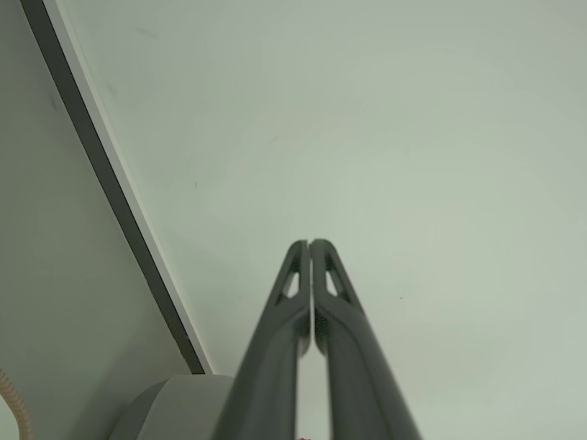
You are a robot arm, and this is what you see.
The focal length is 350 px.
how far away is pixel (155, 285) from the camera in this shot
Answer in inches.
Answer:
33 inches
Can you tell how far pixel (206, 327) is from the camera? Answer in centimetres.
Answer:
91 centimetres
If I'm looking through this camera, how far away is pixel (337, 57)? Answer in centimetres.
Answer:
56 centimetres
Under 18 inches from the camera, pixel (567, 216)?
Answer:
no
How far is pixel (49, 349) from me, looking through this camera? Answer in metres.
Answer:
0.57 metres
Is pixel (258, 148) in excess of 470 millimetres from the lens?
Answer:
yes
